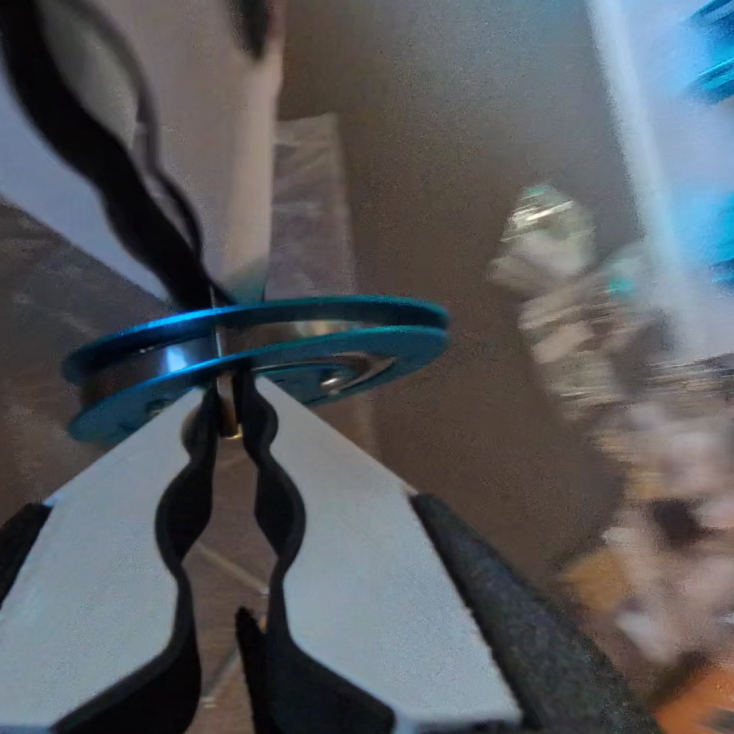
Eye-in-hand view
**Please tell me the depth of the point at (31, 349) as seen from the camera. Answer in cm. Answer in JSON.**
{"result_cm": 20.9}

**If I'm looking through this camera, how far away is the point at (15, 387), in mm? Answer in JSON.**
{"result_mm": 204}

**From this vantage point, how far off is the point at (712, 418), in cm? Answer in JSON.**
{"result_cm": 36.1}

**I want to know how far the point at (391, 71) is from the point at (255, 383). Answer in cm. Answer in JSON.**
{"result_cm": 23.2}

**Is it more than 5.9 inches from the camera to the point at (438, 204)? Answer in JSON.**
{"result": true}

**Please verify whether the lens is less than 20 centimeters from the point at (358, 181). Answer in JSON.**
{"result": false}

